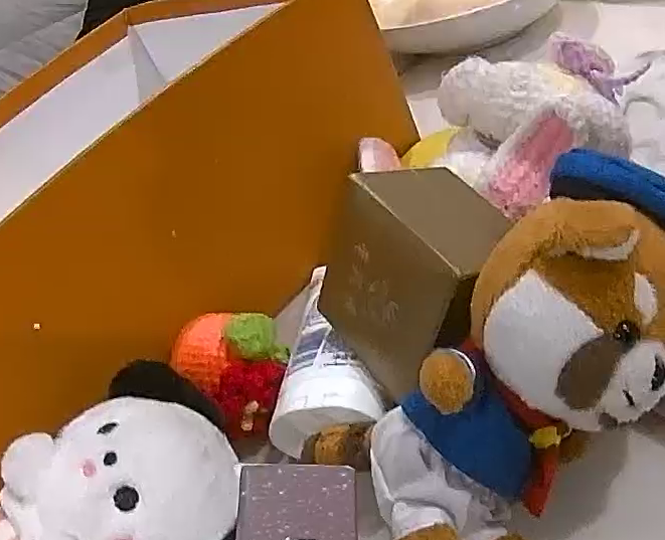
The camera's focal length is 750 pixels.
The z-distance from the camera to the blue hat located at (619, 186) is 6.3 inches.
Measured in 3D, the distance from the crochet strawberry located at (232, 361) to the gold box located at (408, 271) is 3.3 inches.
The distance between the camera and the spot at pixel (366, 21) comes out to 13.5 inches.
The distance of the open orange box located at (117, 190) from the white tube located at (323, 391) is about 4.5 inches.
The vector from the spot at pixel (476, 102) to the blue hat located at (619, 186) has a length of 4.3 inches.
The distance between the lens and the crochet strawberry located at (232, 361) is 10.0 inches.
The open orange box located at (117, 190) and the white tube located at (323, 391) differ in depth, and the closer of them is the white tube.
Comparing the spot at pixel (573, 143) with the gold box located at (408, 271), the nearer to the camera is the gold box located at (408, 271).
